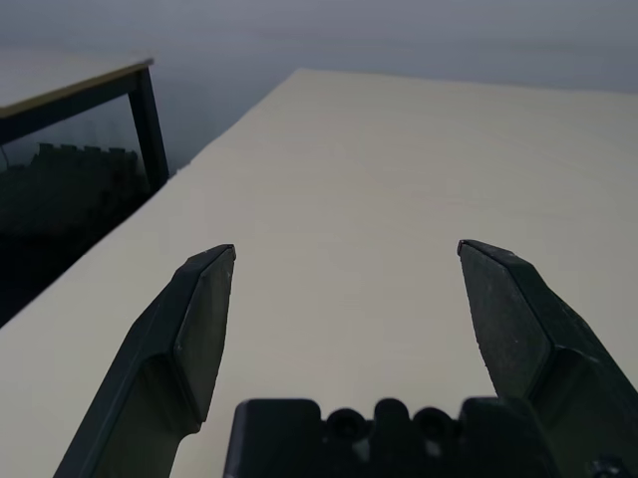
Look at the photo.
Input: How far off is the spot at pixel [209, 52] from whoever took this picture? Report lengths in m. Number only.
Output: 0.951
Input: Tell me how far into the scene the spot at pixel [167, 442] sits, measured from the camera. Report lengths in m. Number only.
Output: 0.083
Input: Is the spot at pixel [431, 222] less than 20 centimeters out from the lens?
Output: No
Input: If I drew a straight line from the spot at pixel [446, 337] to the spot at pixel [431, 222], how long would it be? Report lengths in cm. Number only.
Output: 14.2
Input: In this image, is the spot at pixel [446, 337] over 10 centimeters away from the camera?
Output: Yes
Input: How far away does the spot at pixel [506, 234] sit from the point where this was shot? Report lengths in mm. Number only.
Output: 353
